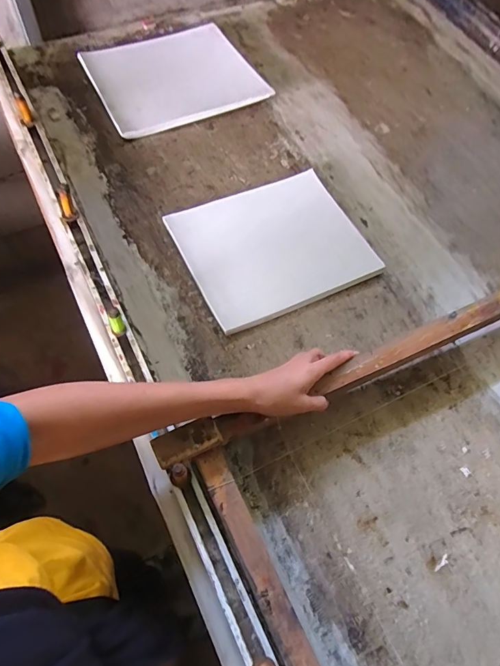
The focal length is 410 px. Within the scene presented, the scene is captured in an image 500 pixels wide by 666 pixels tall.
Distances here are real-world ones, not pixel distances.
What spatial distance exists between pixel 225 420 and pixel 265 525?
124mm

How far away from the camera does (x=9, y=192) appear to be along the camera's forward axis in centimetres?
121.0

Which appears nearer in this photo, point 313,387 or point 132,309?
point 313,387

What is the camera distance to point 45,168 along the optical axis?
0.61m

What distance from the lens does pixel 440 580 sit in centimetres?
41.7

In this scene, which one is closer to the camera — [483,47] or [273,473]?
[273,473]

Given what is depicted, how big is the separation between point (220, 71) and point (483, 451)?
723mm

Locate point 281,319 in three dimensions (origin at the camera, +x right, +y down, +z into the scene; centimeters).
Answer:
(4.0, -1.4, 55.3)

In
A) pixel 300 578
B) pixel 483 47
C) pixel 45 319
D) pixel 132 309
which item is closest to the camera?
pixel 300 578

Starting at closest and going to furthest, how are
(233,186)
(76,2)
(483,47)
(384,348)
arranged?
(384,348), (233,186), (483,47), (76,2)

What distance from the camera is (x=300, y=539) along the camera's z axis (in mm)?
422

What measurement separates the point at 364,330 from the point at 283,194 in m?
0.24

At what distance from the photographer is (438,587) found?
0.41 m

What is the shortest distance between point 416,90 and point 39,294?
4.307 feet

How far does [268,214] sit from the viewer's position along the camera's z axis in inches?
24.66

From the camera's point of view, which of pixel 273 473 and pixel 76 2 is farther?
pixel 76 2

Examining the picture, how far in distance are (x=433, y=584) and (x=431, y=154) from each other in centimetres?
65.8

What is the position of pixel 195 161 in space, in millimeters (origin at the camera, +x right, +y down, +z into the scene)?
(-88, -264, 679)

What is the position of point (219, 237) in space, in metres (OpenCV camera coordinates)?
(-0.045, -0.130, 0.596)

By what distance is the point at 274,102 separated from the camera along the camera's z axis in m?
0.77

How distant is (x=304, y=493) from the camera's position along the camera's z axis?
44.6cm

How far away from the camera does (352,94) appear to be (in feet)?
2.62

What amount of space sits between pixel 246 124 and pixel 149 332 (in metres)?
0.42
